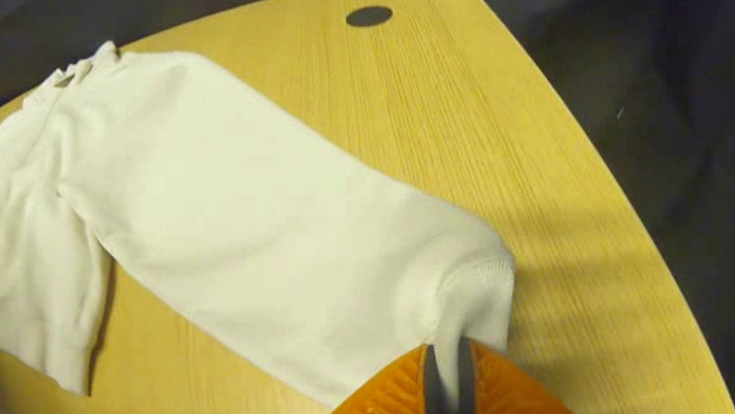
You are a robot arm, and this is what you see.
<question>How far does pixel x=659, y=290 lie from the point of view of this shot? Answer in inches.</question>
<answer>7.3 inches.</answer>
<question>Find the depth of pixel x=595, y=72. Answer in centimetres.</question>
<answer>54.6 centimetres.</answer>
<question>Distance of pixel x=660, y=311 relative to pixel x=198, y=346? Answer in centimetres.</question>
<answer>27.8 centimetres.</answer>
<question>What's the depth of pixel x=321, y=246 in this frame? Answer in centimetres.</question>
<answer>24.4 centimetres.</answer>
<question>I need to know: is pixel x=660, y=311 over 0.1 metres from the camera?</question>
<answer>Yes.</answer>
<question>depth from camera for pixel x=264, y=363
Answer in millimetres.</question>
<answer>210 millimetres.</answer>
